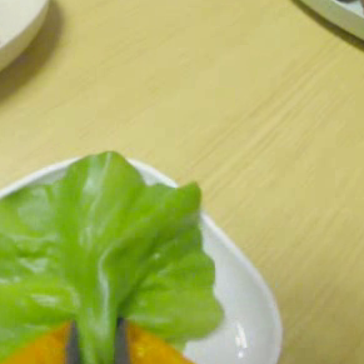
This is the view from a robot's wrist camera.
What's nearer the camera in this picture, the surface at (198,58) or the surface at (141,307)? -> the surface at (141,307)
How far does the surface at (125,114) lie from the point of view of this shot? -> Approximately 0.233m.
how far away is the surface at (196,153) from the surface at (141,307) -> Roughly 0.109m.
distance from the surface at (192,55) to the surface at (125,114)? -> That's roughly 0.079m.
Identify the one closer to the camera: the surface at (196,153) or the surface at (192,55). -> The surface at (196,153) is closest.
distance from camera to the surface at (184,49)? -> The depth is 0.275m.
what depth is the surface at (245,195) at -> About 0.216m from the camera.
Q: distance between the surface at (184,49) and the surface at (245,195)? -> The distance is about 0.132m.
